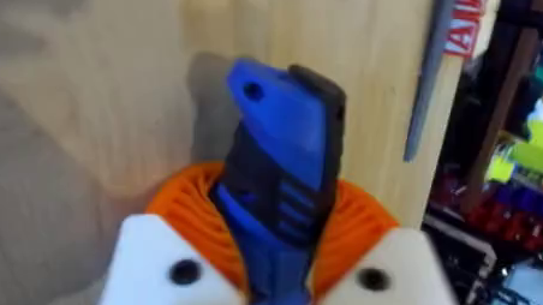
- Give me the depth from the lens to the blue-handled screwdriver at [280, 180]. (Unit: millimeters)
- I'd estimate 166 mm.
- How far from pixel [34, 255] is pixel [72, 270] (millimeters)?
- That's roughly 18 mm.
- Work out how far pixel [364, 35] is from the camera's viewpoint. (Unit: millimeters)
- Somewhere near 257 mm.
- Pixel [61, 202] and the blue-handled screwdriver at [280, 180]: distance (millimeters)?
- That's roughly 76 mm.
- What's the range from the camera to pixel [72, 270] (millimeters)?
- Roughly 160 mm from the viewpoint.
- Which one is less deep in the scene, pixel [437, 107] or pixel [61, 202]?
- Looks like pixel [61, 202].
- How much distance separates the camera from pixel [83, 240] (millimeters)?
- It's roughly 159 mm from the lens.
